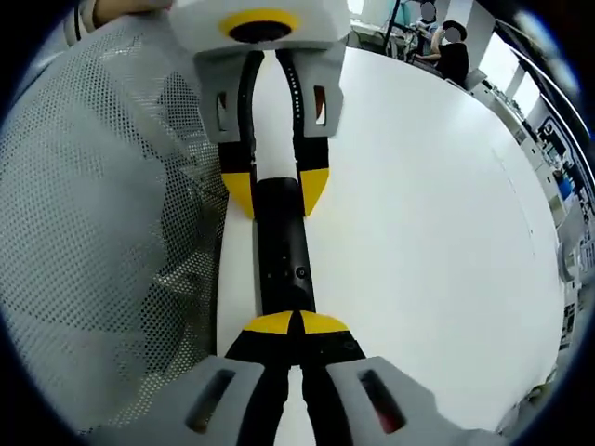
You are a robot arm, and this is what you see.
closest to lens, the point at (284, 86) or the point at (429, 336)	the point at (429, 336)
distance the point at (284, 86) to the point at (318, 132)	233 millimeters
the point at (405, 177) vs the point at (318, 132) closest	the point at (318, 132)
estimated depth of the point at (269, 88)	267 millimeters
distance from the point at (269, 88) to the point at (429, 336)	393 millimeters
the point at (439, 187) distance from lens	196 millimeters
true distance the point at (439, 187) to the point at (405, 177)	54 millimeters
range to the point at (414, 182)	195 millimeters
